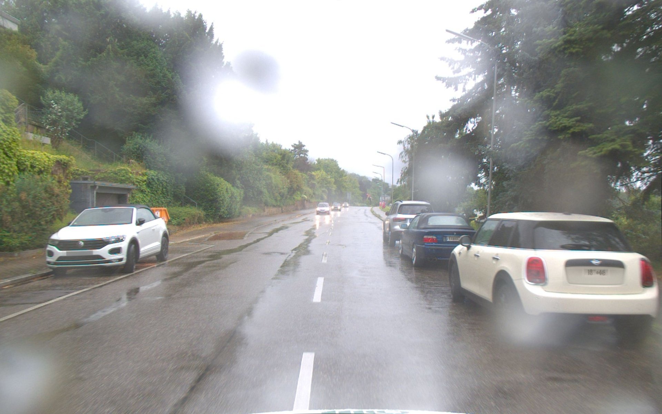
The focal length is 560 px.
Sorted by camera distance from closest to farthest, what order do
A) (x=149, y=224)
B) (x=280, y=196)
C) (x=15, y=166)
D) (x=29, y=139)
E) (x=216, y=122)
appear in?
(x=149, y=224) → (x=15, y=166) → (x=29, y=139) → (x=216, y=122) → (x=280, y=196)

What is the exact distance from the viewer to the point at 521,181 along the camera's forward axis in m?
18.7

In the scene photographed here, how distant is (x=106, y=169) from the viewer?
28.7 m

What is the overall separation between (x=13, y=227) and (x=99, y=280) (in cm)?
553

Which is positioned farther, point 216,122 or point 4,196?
point 216,122

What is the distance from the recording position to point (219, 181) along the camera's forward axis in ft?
118

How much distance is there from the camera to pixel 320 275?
12144 mm

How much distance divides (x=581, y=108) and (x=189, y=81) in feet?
102

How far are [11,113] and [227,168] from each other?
20925 mm

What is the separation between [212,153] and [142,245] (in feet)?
85.8

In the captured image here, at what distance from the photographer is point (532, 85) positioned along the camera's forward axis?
2204 centimetres

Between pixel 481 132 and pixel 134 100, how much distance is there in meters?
20.3

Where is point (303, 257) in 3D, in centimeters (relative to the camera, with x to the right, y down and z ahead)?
(-95, 148, 1602)

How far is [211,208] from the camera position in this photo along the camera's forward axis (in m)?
35.9

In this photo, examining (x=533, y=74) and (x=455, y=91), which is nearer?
(x=533, y=74)

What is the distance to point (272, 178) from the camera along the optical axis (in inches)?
2369

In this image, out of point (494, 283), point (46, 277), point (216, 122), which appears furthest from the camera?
point (216, 122)

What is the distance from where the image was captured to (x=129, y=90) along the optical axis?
34.8 meters

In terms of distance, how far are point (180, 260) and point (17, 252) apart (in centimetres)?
446

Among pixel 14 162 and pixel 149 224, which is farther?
pixel 14 162

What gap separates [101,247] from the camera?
12008 mm

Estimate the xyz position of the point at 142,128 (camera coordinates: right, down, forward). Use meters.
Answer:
(-11.77, -4.32, 33.81)

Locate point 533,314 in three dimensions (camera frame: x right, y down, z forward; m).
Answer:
(2.17, 1.17, 6.15)
